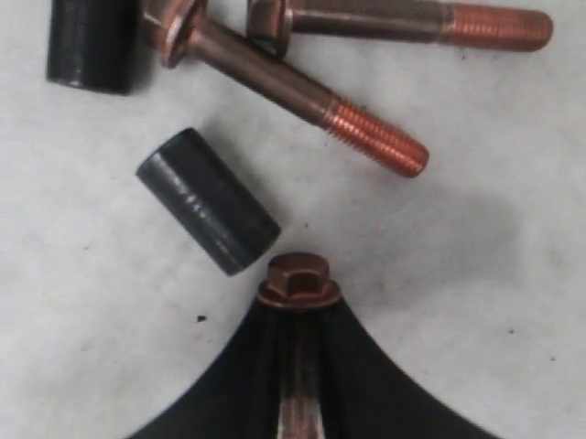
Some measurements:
[request] I want to know how far the loose sleeve at [209, 202] is from the camera.
1) 10.1 cm
2) 17.0 cm
[reply] 1
[request] please estimate depth for the surface at [181, 283]
1) 8.9 cm
2) 12.6 cm
[reply] 2
[request] Measured from the camera, is the bolt at [298, 279] farther than the surface at [332, 214]?
1) Yes
2) No
[reply] 2
[request] The surface at [358, 302]: less than 6 cm from camera?
1) No
2) Yes
[reply] 1
[request] What's the distance to the surface at [273, 85] from the camera position?
1) 10.5 cm
2) 20.8 cm
[reply] 1
